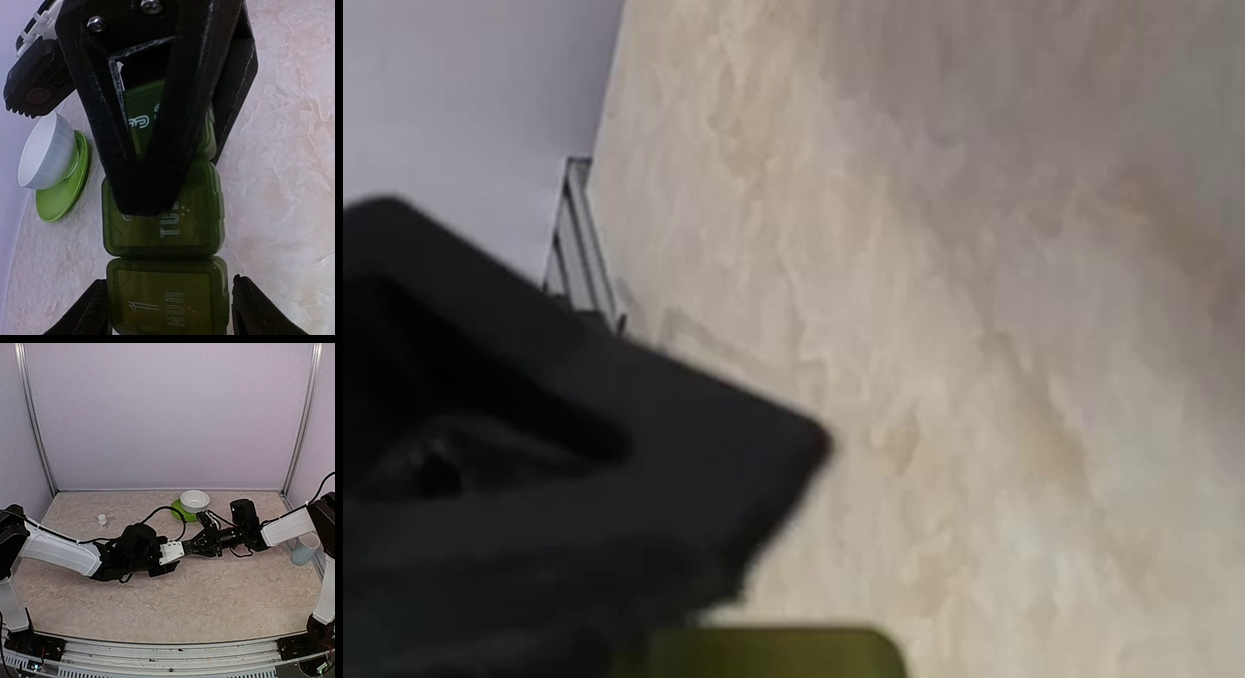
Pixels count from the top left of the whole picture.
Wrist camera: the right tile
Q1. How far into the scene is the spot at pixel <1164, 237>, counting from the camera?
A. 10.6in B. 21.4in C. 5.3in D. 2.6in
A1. A

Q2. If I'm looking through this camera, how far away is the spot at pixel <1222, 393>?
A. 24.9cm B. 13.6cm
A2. A

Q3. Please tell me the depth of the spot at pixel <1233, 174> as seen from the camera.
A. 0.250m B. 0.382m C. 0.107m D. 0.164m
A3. A

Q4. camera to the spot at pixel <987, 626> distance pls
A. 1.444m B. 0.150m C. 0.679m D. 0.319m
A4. D

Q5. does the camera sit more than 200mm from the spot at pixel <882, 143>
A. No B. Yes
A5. B

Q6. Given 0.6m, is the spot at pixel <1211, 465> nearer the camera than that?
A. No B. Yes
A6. B

